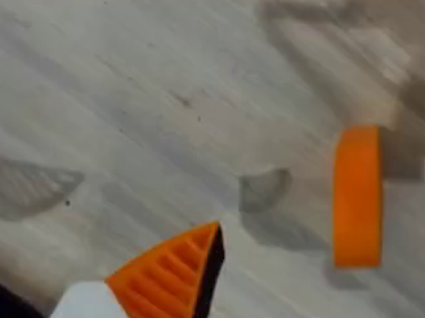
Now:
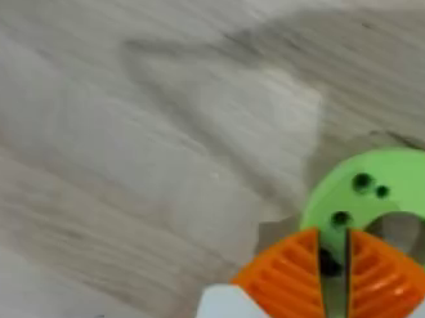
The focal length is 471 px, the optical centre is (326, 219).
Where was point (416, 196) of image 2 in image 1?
out of view
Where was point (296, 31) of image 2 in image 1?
out of view
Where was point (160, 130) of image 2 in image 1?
out of view
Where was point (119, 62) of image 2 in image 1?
out of view
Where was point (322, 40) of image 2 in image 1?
out of view
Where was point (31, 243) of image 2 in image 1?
out of view
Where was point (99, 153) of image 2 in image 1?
out of view
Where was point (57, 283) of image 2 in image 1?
out of view
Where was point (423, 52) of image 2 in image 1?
out of view
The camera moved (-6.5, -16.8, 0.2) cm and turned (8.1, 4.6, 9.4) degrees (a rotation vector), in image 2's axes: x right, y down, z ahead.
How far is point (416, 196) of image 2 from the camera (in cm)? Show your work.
Match in image 1: out of view, so can't triangulate
Depth ≈ 19.8 cm
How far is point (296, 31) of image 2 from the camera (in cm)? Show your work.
Match in image 1: out of view, so can't triangulate
Depth ≈ 19.9 cm
